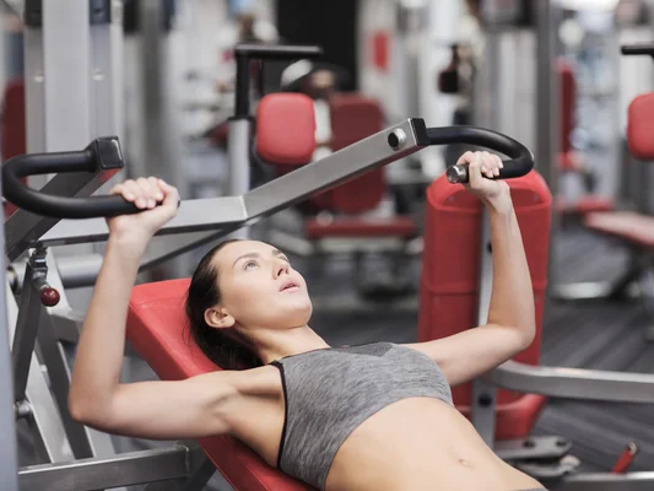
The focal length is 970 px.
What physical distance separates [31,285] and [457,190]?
0.87 m

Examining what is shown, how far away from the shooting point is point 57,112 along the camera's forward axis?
2.39 m

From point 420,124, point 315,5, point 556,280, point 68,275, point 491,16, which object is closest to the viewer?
point 420,124

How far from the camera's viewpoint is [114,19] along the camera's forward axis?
245 centimetres

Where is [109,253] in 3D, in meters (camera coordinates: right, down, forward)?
(-0.30, 0.01, 1.34)

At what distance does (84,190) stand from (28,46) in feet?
3.34

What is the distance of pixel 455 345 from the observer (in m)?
1.81

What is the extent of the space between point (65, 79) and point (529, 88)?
9.35ft

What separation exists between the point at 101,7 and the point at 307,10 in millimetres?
11016

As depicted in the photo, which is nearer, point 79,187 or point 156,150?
point 79,187

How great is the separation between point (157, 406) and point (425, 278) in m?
0.85

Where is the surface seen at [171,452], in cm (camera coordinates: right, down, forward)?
(-28, 37, 174)

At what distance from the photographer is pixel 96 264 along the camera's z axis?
2.29 m

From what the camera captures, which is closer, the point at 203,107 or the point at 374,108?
the point at 374,108

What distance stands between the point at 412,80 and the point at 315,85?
7.77 feet

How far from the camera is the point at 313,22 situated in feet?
43.0

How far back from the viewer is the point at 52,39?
2.34 m

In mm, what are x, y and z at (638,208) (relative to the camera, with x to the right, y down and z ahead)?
(2016, -242, 6275)

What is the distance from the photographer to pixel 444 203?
2.04m

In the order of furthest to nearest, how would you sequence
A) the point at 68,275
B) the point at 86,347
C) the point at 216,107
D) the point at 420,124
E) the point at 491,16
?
the point at 216,107
the point at 491,16
the point at 68,275
the point at 420,124
the point at 86,347

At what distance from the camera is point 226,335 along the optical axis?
1.76 metres

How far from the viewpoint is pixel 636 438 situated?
128 inches
